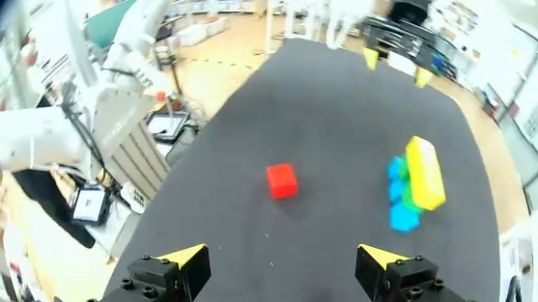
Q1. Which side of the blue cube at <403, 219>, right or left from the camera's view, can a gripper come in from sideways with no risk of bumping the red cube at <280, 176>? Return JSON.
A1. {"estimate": "right"}

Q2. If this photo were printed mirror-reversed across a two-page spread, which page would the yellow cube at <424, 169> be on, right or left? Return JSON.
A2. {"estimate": "left"}

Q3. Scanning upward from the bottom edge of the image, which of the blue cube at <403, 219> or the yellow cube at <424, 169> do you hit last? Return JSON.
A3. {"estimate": "the yellow cube"}

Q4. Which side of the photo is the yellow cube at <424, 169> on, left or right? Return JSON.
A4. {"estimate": "right"}

